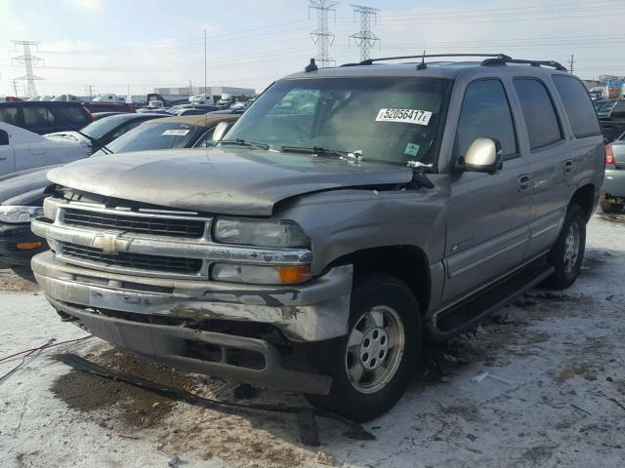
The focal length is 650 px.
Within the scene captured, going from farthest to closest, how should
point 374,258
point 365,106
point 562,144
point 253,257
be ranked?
point 562,144, point 365,106, point 374,258, point 253,257

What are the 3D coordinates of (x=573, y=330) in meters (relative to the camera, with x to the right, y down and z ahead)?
(2.03, 0.75, 5.03)

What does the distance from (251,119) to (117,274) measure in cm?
197

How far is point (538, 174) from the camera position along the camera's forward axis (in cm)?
493

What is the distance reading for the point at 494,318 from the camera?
5.34 m

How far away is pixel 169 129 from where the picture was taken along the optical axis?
7820mm

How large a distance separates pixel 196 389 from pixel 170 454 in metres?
0.75

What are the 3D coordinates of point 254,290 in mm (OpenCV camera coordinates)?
(-257, 248, 2861)

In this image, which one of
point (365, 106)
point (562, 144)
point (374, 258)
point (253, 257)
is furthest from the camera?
point (562, 144)

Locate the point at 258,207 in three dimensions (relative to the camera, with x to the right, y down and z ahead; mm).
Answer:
(-238, -118, 2848)

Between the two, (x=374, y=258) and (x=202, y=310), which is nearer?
(x=202, y=310)

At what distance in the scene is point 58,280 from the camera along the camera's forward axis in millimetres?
3373

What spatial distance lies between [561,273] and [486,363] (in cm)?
205

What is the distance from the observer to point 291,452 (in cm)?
319

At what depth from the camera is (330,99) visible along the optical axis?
14.4 feet

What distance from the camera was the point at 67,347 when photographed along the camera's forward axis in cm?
459

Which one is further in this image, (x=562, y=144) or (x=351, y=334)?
(x=562, y=144)

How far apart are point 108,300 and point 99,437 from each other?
2.56ft

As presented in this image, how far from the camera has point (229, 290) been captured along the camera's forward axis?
2877mm

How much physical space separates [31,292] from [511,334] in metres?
4.34

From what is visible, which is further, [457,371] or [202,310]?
[457,371]

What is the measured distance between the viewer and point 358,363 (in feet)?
11.1

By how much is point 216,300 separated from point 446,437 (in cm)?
143
